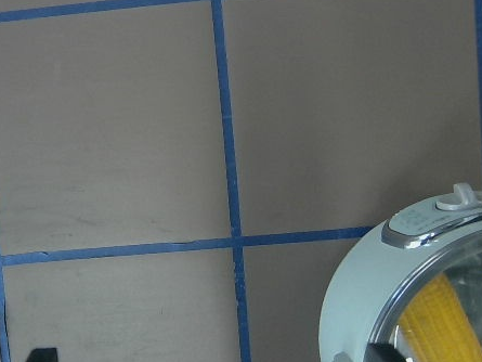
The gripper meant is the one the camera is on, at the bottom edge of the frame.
Query: What is the lateral distance, with direction, from the gripper tips to the pot near (x=362, y=295) (centimeters)?
Result: For the pot near (x=362, y=295): 13.6 cm right.
Query: Along the gripper's pointing direction, would the pot near (x=362, y=295) lie beyond a 16 cm advance?
Result: Yes.
